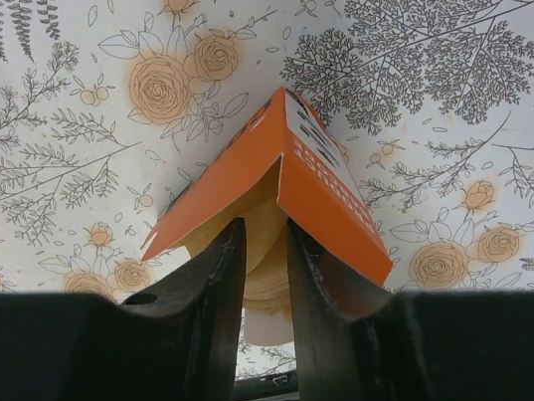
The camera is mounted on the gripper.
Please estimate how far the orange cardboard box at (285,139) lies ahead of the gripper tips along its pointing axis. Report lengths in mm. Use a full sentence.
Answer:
Along the tool axis, the orange cardboard box sits beyond the tool tip by 10 millimetres.
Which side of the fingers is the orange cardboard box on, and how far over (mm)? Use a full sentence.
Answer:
The off-center distance of the orange cardboard box from the gripper centerline is 7 millimetres to the right.
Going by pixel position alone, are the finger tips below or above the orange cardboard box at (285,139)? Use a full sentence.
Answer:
In the photo, the finger tips are below the orange cardboard box at (285,139).
